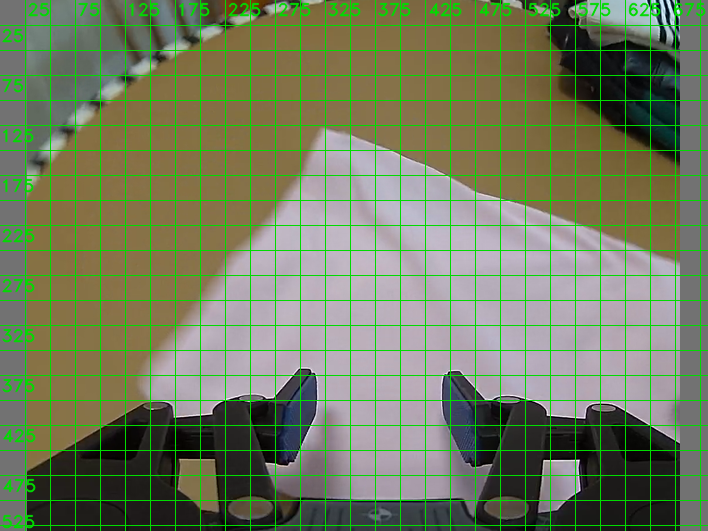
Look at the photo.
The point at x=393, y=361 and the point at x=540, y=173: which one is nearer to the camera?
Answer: the point at x=393, y=361
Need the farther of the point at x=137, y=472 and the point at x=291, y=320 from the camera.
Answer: the point at x=291, y=320
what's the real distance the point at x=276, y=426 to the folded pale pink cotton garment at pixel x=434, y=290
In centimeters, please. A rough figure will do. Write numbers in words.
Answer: seventeen centimetres
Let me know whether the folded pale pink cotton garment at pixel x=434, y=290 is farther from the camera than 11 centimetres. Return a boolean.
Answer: true
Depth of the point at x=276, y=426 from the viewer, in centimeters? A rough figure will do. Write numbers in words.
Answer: ten centimetres
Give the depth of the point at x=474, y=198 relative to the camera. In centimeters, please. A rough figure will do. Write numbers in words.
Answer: twenty-nine centimetres
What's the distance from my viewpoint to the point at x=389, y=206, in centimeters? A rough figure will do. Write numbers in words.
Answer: twenty-eight centimetres
